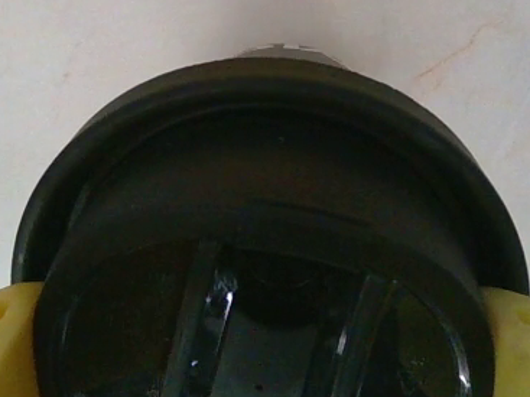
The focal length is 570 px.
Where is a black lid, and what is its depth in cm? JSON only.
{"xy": [266, 241], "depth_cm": 6.9}
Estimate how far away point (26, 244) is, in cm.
9.1
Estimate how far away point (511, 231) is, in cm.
8.7
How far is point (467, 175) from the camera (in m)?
0.08
